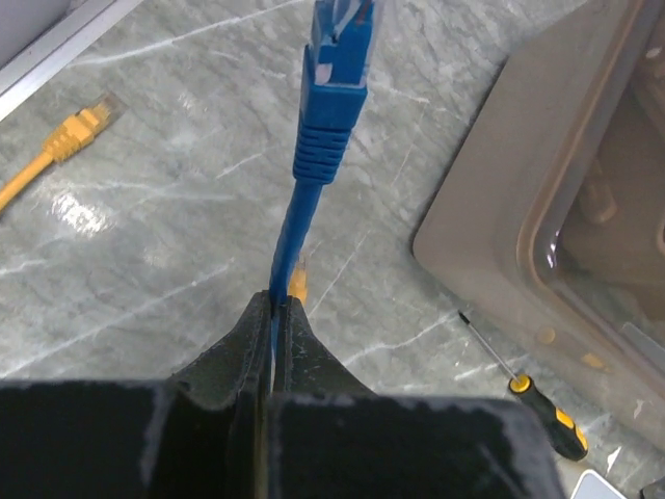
1. Depth estimate for pixel 574,28, please.
The camera is 267 mm from pixel 574,28.
2. Looking at this photo, what's the depth of pixel 635,136?
Close to 195 mm.
3. Tell me the distance from the viewpoint to pixel 560,176.
Approximately 204 mm.
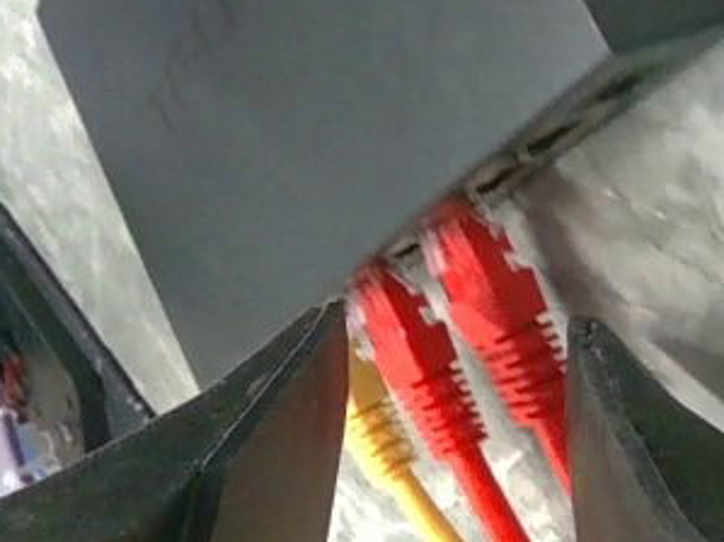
4. Depth estimate for pixel 221,540, please.
The camera is 86 mm from pixel 221,540.
5. Looking at this photo, what's the depth of pixel 638,487?
Close to 83 mm.
6. Tell me the distance from the viewpoint to pixel 422,281.
Approximately 183 mm.
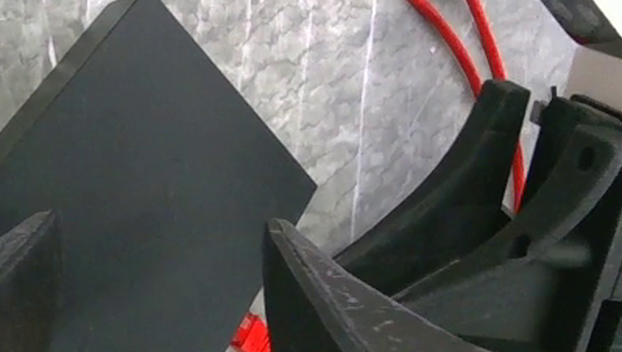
7. Depth estimate for pixel 80,243, please.
The camera is 184 mm from pixel 80,243.
8. Looking at this photo, what's the depth of pixel 418,203?
Close to 273 mm.
9. Tell me the distance from the viewpoint to pixel 178,211.
Approximately 210 mm.
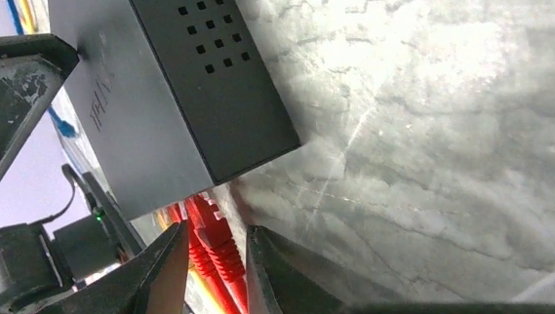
10. Depth estimate for pixel 111,283, please.
The camera is 85 mm from pixel 111,283.
11. Looking at this photo, what's the depth of pixel 394,174?
Close to 84 mm.
12. Tell me the distance from the viewpoint to pixel 328,111.
Approximately 93 mm.
